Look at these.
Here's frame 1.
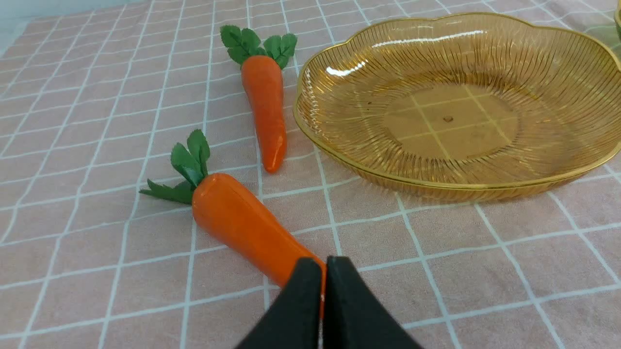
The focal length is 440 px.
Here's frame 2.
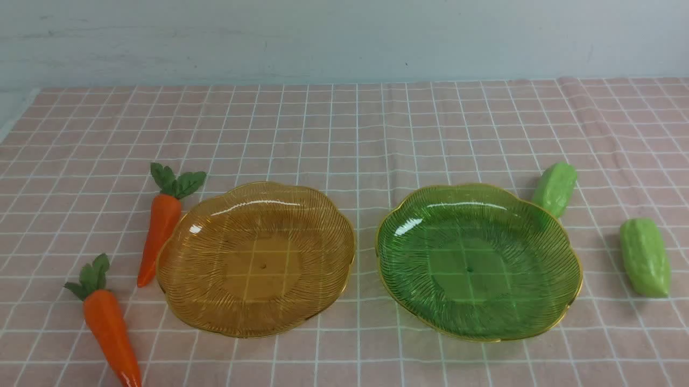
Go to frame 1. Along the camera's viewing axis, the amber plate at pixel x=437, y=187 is 25.7 cm out.
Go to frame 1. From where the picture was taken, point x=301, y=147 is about 35.8 cm away.
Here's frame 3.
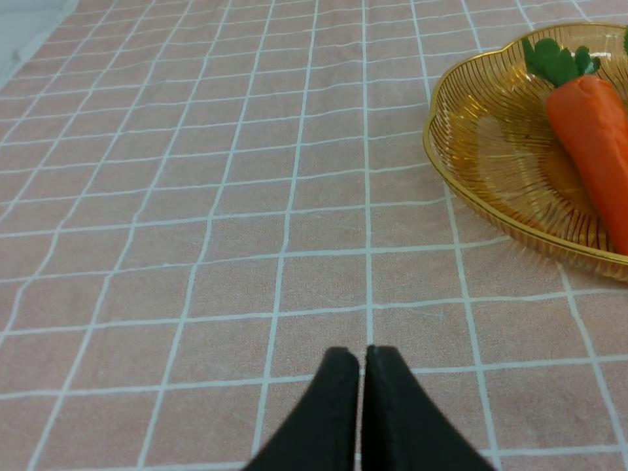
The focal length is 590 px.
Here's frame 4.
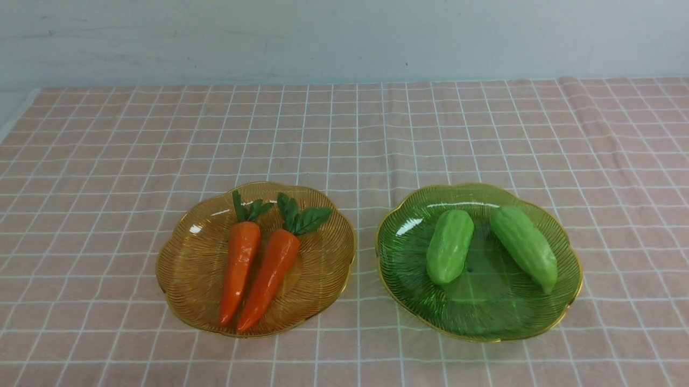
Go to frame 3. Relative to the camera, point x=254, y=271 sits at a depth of 31.9 cm.
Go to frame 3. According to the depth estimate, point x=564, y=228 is 30.5 cm from the camera.
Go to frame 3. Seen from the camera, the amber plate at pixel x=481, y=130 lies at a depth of 37.6 cm.
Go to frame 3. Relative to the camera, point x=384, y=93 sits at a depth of 45.0 cm.
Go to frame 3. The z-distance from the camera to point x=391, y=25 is 54.7 cm.
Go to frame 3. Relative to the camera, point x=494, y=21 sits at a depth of 51.6 cm.
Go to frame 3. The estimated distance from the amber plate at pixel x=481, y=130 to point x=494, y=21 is 19.2 cm.
